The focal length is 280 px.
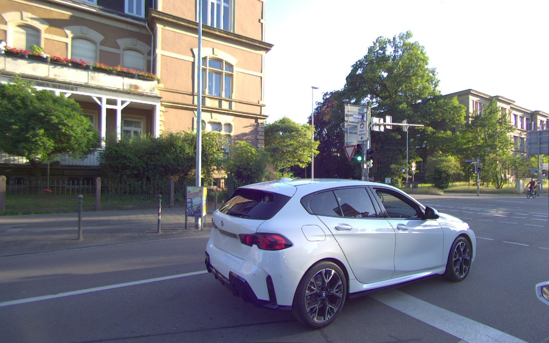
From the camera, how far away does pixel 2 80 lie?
12940mm

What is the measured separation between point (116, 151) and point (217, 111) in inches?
304

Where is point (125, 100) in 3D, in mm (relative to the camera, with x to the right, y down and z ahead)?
(-8338, -3892, 15586)

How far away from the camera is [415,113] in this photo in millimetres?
44372

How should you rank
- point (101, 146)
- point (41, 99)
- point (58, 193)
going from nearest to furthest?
point (41, 99)
point (58, 193)
point (101, 146)

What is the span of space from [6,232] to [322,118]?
6006cm

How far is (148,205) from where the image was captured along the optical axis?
40.8 ft

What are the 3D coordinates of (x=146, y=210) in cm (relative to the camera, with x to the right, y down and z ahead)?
(-532, 145, 1151)

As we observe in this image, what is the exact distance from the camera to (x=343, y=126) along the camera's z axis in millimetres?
19640

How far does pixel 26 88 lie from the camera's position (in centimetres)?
1135

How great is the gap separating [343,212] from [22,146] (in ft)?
38.7

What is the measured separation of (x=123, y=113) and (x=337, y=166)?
5151 centimetres

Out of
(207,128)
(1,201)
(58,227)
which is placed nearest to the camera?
(58,227)

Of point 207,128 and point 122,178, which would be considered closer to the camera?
point 122,178

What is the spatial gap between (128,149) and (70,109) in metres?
2.55

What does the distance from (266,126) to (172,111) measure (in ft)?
22.7

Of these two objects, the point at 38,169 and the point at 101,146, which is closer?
the point at 38,169

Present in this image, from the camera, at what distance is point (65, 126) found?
10.4 meters

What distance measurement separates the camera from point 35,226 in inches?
317

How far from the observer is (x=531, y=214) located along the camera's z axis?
11835mm

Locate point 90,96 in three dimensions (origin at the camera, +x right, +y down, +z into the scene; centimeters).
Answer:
(-1012, -402, 1528)

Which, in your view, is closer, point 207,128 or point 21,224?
point 21,224

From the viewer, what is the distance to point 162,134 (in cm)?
1408
